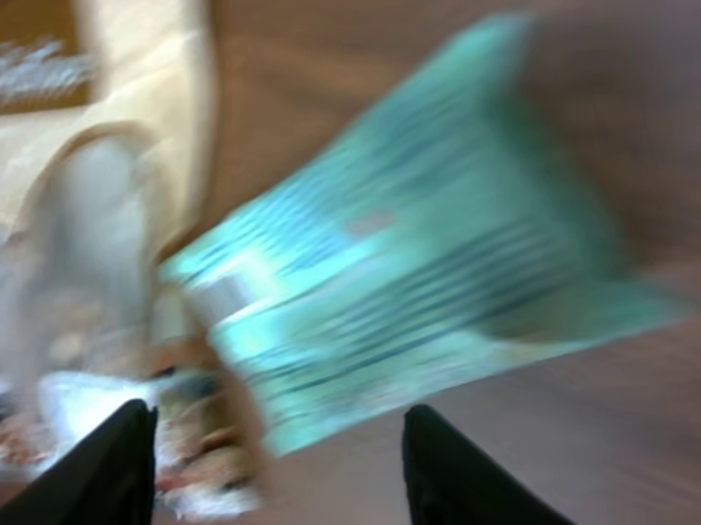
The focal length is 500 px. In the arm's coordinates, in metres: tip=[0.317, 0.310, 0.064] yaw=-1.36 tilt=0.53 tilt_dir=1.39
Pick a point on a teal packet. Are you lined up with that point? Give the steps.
Teal packet: at (416, 270)
Spot straight below the gripper: (399, 314)
Error right in the image: about 0.005 m
Error up in the image: about 0.015 m
Image right, in the arm's axes = (cos(yaw), sin(yaw)) = (cos(-1.36), sin(-1.36)) = (0.209, -0.978)
Image up, in the arm's axes = (-sin(yaw), cos(yaw)) = (0.978, 0.209)
Move = error right * image right + error up * image up = 0.005 * (0.209, -0.978) + 0.015 * (0.978, 0.209) = (0.016, -0.002) m
Target = tip + move = (0.317, 0.310) + (0.016, -0.002) = (0.333, 0.308) m
Distance to move = sqrt(0.016^2 + (-0.002)^2) = 0.016 m
Lined up (within 0.02 m)? 0.016 < 0.02, so yes
